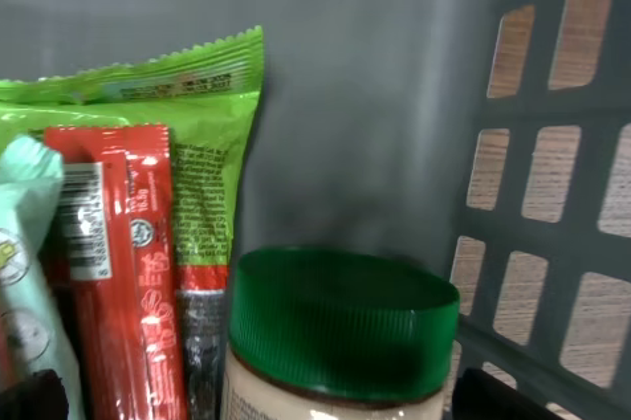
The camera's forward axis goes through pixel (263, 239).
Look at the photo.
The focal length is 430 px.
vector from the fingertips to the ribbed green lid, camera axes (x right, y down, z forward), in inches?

[0.8, -0.5, 0.3]

